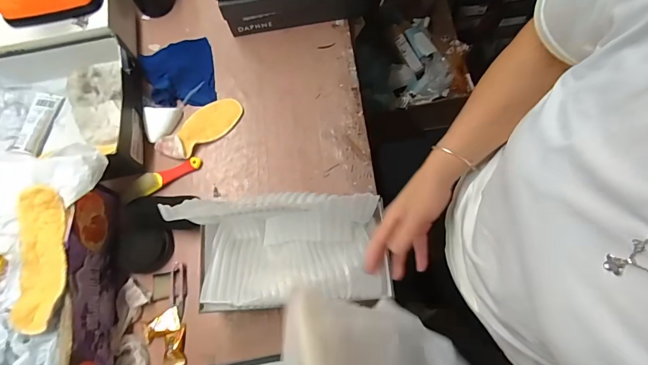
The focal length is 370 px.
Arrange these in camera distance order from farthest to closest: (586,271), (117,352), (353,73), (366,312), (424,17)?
(424,17) > (353,73) > (117,352) > (366,312) > (586,271)

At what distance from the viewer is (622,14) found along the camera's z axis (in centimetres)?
22.6

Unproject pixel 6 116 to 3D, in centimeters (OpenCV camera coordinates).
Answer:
(-61.9, -12.9, 71.3)

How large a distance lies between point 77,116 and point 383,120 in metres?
0.80

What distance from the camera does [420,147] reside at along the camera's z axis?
0.78 metres

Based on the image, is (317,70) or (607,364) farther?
(317,70)

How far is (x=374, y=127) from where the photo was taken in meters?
1.19

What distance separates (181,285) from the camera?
0.65 meters

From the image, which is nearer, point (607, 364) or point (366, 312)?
point (607, 364)

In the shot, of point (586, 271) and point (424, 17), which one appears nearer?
point (586, 271)

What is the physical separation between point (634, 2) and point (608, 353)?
0.723ft

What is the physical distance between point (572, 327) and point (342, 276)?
34.4cm

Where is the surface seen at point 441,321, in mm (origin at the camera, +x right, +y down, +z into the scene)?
(378, 447, 1174)

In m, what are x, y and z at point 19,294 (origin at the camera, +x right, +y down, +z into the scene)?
(-0.439, 0.161, 0.527)

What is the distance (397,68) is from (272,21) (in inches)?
18.94

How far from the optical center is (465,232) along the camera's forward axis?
1.467 feet

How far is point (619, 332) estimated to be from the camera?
0.23m

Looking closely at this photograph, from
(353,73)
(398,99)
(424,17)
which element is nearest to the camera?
(353,73)

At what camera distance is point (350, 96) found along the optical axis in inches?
29.07

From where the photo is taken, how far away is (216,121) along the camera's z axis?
733mm

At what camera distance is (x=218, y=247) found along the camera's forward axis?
587 mm

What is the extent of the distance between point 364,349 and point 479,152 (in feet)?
0.89

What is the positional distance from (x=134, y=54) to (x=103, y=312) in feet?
1.64
